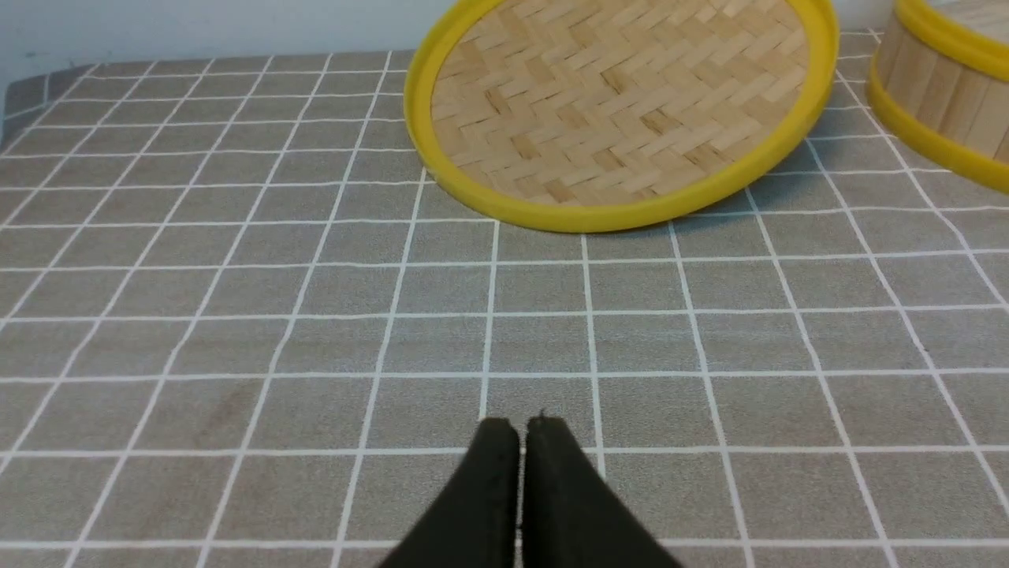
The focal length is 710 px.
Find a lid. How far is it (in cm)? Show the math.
Pixel: (623, 110)
Opposite edges: (405, 116), (818, 116)
Size in the image = 818 - 405 = 413 px
Real size ~ 23.6 cm
Depth = focal length * real size / size in the image = 710 * 23.6 / 413 = 40.6 cm
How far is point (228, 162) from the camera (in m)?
0.454
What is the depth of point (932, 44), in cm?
40.2
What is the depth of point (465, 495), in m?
0.089
